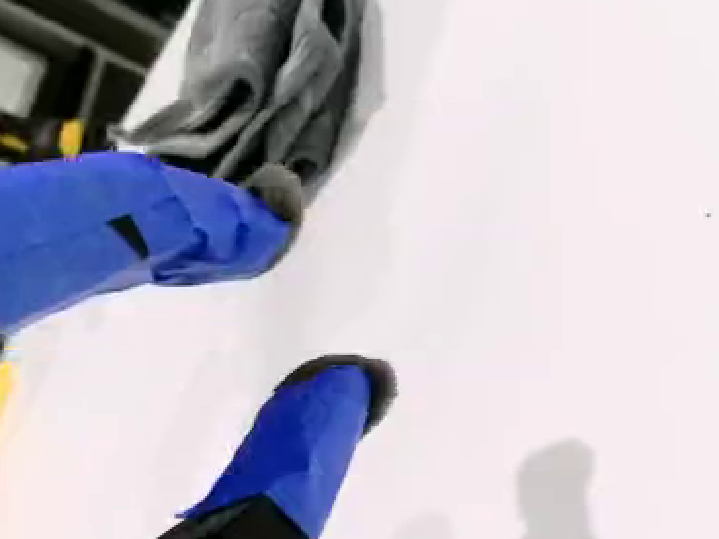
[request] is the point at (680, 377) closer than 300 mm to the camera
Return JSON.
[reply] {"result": true}
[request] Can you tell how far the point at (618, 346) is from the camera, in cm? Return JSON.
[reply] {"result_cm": 17.1}
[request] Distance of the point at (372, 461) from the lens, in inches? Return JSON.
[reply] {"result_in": 9.0}
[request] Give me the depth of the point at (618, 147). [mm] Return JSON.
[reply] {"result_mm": 193}
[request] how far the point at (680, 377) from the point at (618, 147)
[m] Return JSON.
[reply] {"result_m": 0.060}
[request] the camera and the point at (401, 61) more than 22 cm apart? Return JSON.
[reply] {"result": true}
